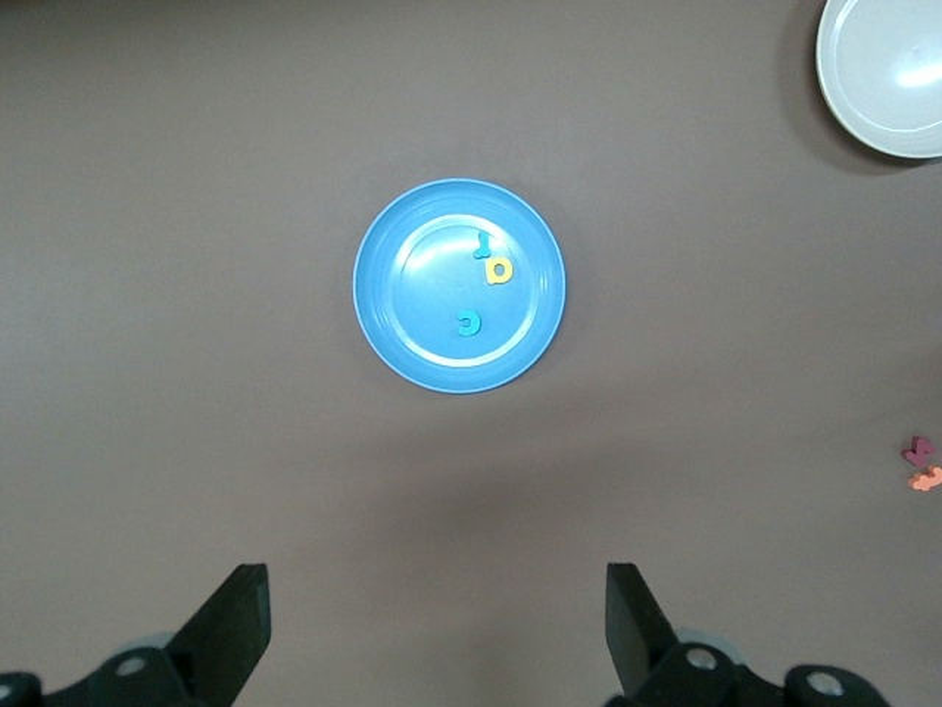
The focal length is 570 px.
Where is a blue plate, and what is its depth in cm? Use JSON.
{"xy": [459, 276], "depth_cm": 54.6}
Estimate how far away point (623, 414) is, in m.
0.563
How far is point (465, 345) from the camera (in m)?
0.552
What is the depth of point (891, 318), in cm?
54.6
